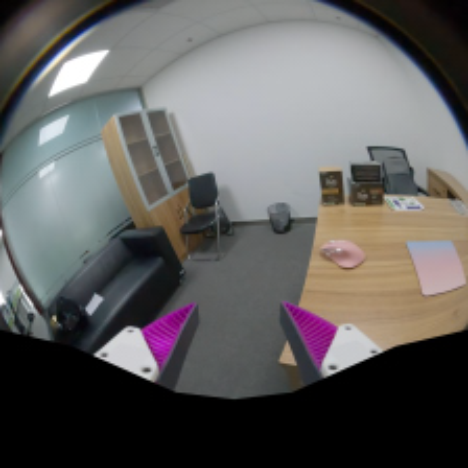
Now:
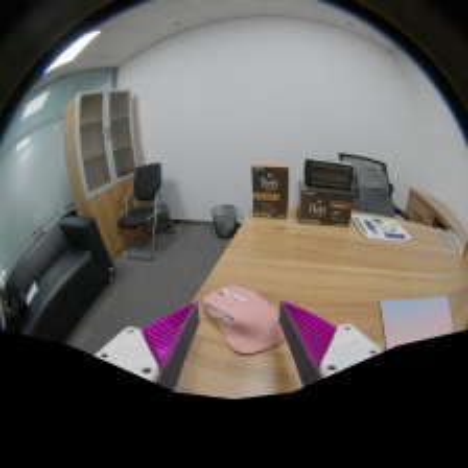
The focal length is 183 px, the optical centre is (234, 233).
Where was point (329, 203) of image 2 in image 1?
[369, 191]
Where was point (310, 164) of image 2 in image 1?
[354, 167]
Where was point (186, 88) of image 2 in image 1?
[222, 102]
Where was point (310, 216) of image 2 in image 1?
[358, 200]
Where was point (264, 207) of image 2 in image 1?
[329, 199]
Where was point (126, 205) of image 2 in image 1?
[185, 214]
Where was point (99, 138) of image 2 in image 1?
[148, 156]
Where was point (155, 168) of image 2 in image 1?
[209, 177]
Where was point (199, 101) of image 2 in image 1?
[237, 113]
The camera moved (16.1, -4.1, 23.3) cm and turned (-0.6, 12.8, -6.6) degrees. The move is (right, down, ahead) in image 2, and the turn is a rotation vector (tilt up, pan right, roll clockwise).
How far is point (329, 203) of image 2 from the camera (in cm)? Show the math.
Match in image 1: (369, 191)
Lens distortion: too large to triangulate
Depth by eye ~ 41.9 cm
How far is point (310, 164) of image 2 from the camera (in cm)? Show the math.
Match in image 1: (354, 167)
Lens distortion: too large to triangulate
Depth by eye ~ 40.1 cm
